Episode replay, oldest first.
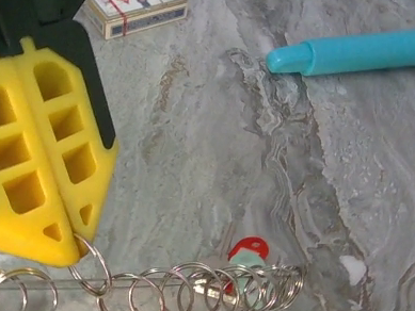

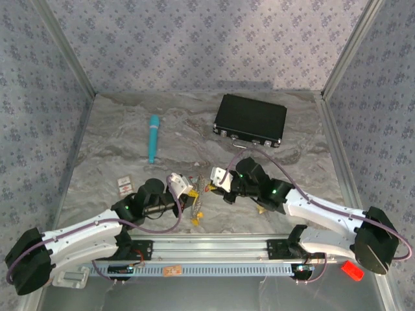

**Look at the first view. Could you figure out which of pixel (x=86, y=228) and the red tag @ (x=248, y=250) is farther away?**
Between pixel (x=86, y=228) and the red tag @ (x=248, y=250), the more distant from the lens is the red tag @ (x=248, y=250).

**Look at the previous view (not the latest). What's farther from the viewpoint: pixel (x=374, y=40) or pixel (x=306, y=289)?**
From the camera's viewpoint, the farther of pixel (x=374, y=40) and pixel (x=306, y=289) is pixel (x=374, y=40).

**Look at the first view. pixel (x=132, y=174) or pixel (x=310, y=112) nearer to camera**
In the depth comparison of pixel (x=132, y=174) and pixel (x=310, y=112), the closer one is pixel (x=132, y=174).

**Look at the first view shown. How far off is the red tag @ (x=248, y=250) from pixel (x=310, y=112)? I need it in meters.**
Measured in 3D, the distance from pixel (x=310, y=112) to the red tag @ (x=248, y=250) is 0.154 meters.

